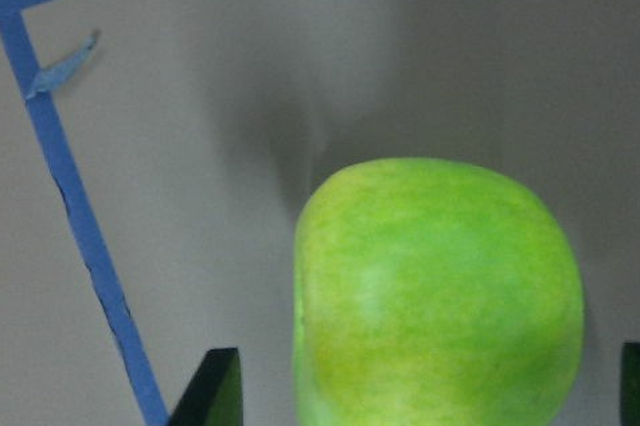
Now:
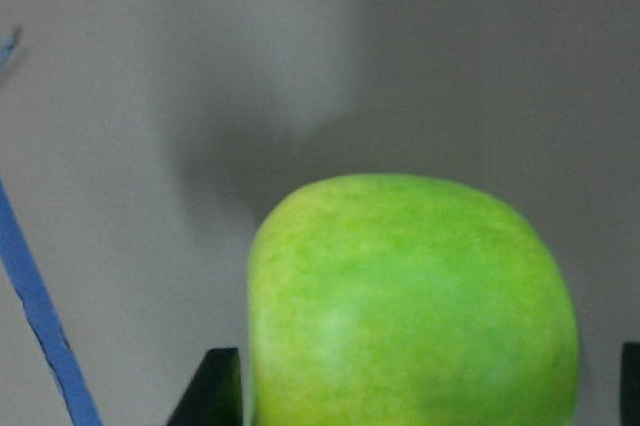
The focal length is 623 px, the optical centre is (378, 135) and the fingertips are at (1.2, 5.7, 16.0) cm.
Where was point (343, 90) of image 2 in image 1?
[378, 86]
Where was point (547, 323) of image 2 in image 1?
[556, 282]
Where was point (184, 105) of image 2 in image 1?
[239, 99]
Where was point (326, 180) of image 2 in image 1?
[365, 162]
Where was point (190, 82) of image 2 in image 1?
[244, 79]
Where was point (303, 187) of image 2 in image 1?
[345, 168]
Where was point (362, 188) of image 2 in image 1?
[397, 168]
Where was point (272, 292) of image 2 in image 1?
[321, 251]
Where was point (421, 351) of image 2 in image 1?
[446, 300]
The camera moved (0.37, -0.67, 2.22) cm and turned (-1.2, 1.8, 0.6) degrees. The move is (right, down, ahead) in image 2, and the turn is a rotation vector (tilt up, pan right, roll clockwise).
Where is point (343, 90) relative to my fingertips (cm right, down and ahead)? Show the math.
Match in image 1: (378, 86)
Lens distortion: small
With the camera's turn undone = (378, 86) rotated by (1.2, -1.8, -0.6) degrees = (358, 73)
Shift in y = 73 - 90 = -17 px
Pixels from centre = 73 - 135 = -62 px
Depth = (focal length · move down - pixels from centre · move ahead) / shift = (623 · (-0.67) - (-62) · 2.22) / (-17) = (-417.41 - (-137.64)) / (-17) = -279.77 / (-17) = 16.5 cm
Right of the camera = (x - centre x) · depth / focal length = (343 - 378) · 16.5 / 623 = -0.9 cm
Down from the camera = (y - centre y) · depth / focal length = (90 - 135) · 16.5 / 623 = -1.2 cm
Offset = (right, down, depth) - fingertips = (-0.9, -1.2, 16.5) - (1.2, 5.7, 16.0) = (-2.1, -6.9, 0.5) cm
Between the fingers? no
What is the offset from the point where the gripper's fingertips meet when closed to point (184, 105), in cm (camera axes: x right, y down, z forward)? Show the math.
Match in image 1: (239, 99)
Lens distortion: small
With the camera's turn undone = (239, 99) rotated by (1.2, -1.8, -0.6) degrees = (218, 87)
Shift in x = 218 - 184 = 34 px
Pixels from centre = 218 - 378 = -160 px
Depth = (focal length · move right - pixels from centre · move ahead) / shift = (623 · 0.37 - (-160) · 2.22) / 34 = (230.51 - (-355.2)) / 34 = 585.71 / 34 = 17.2 cm
Right of the camera = (x - centre x) · depth / focal length = (184 - 378) · 17.2 / 623 = -5.4 cm
Down from the camera = (y - centre y) · depth / focal length = (105 - 135) · 17.2 / 623 = -0.8 cm
Offset = (right, down, depth) - fingertips = (-5.4, -0.8, 17.2) - (1.2, 5.7, 16.0) = (-6.6, -6.5, 1.2) cm
Between the fingers? no
